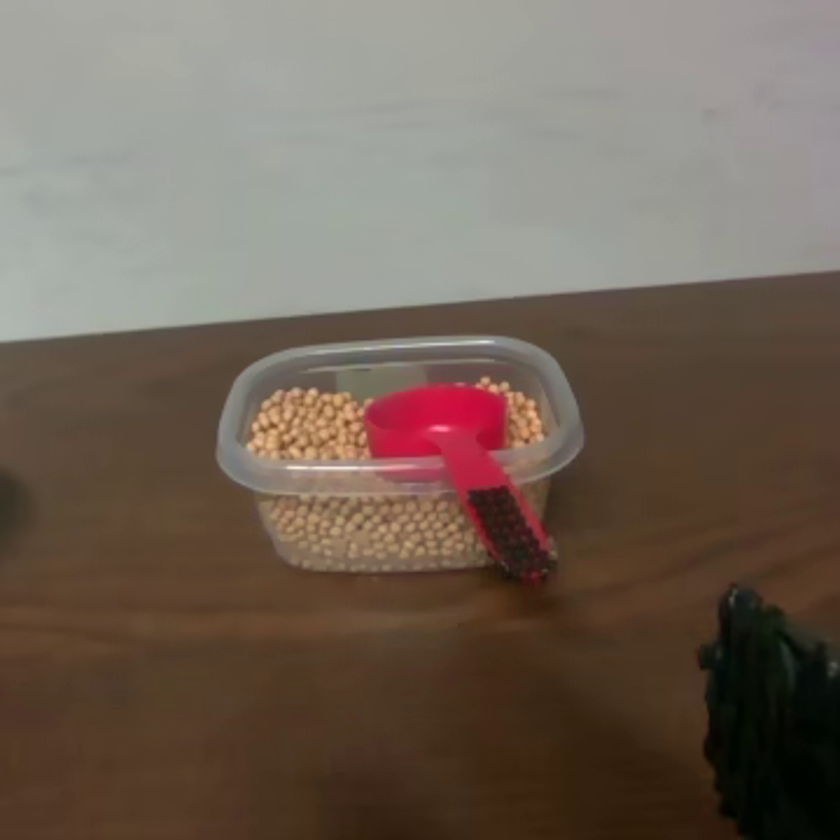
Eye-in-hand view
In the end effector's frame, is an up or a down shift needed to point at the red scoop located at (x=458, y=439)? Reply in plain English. Shift down.
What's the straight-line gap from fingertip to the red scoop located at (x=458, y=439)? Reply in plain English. I'd put it at 224 mm.
